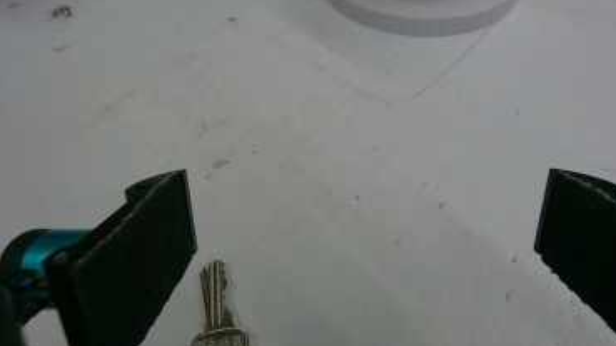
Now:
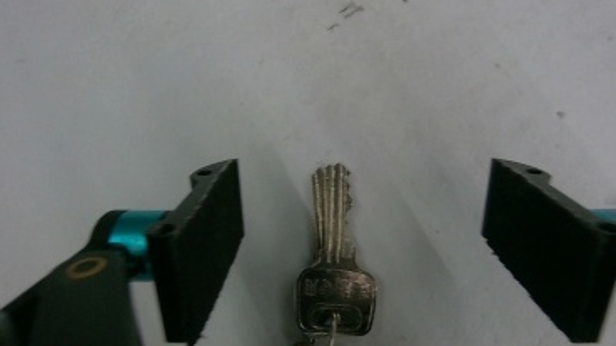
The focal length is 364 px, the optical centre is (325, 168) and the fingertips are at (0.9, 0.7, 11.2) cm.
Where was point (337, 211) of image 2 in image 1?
[216, 290]
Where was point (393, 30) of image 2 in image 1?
[247, 171]
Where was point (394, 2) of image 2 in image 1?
[247, 154]
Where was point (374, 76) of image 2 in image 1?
[238, 200]
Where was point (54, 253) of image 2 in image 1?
out of view
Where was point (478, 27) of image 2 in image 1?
[300, 158]
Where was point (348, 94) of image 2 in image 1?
[221, 215]
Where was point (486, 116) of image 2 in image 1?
[312, 209]
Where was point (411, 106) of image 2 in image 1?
[264, 213]
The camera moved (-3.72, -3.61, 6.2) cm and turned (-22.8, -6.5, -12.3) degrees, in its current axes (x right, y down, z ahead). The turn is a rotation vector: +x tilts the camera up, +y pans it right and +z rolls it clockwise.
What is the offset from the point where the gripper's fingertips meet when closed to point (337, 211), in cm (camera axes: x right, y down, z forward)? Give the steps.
In image 1: (216, 290)
Lens distortion: small
Corrected for the turn = (216, 290) rotated by (22.8, 6.5, 12.3) degrees = (256, 121)
Parallax in y = 121 - 211 = -90 px
Pixels from centre = 121 - 168 = -47 px
Depth = (focal length * move down - pixels from centre * move ahead) / parallax = (364 * (-3.61) - (-47) * 6.2) / (-90) = (-1314.04 - (-291.4)) / (-90) = -1022.64 / (-90) = 11.4 cm
Right of the camera = (x - centre x) * depth / focal length = (337 - 325) * 11.4 / 364 = 0.4 cm
Down from the camera = (y - centre y) * depth / focal length = (211 - 168) * 11.4 / 364 = 1.3 cm
Offset = (right, down, depth) - fingertips = (0.4, 1.3, 11.4) - (0.9, 0.7, 11.2) = (-0.5, 0.6, 0.2) cm
Between the fingers? yes
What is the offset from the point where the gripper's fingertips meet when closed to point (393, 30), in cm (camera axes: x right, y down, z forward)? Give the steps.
In image 1: (247, 171)
Lens distortion: small
Corrected for the turn = (247, 171) rotated by (22.8, 6.5, 12.3) degrees = (302, 7)
Parallax in x = 302 - 393 = -91 px
Pixels from centre = 302 - 325 = -23 px
Depth = (focal length * move right - pixels from centre * move ahead) / parallax = (364 * (-3.72) - (-23) * 6.2) / (-91) = (-1354.08 - (-142.6)) / (-91) = -1211.48 / (-91) = 13.3 cm
Right of the camera = (x - centre x) * depth / focal length = (393 - 325) * 13.3 / 364 = 2.5 cm
Down from the camera = (y - centre y) * depth / focal length = (30 - 168) * 13.3 / 364 = -5.0 cm
Offset = (right, down, depth) - fingertips = (2.5, -5.0, 13.3) - (0.9, 0.7, 11.2) = (1.6, -5.7, 2.1) cm
Between the fingers? no
